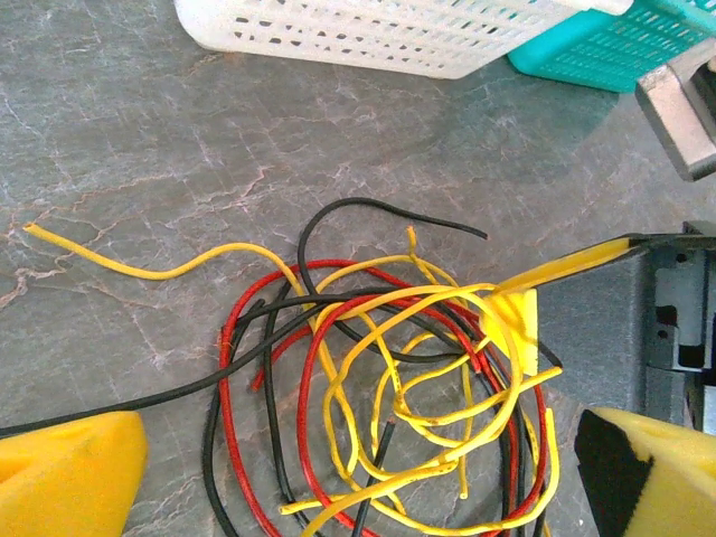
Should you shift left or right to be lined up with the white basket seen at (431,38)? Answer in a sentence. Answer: Measured against the claw, the white basket seen at (431,38) lies right.
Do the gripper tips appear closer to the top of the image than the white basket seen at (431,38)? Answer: No.
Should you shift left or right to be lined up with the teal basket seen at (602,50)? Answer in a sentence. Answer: Measured against the claw, the teal basket seen at (602,50) lies right.
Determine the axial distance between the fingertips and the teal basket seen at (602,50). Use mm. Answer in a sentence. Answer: Along the gripper's pointing direction, the teal basket seen at (602,50) lies ahead of the fingertips by 314 millimetres.
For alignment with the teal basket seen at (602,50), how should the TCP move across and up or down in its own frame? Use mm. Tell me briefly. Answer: You'd move 189 millimetres to the right and 77 millimetres up.
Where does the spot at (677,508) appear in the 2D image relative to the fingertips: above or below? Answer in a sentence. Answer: In the 2D image, the spot at (677,508) is below the fingertips.
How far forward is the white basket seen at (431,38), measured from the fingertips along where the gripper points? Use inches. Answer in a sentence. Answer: The fingertips would draw level with the white basket seen at (431,38) after a forward move of 8.1 inches.
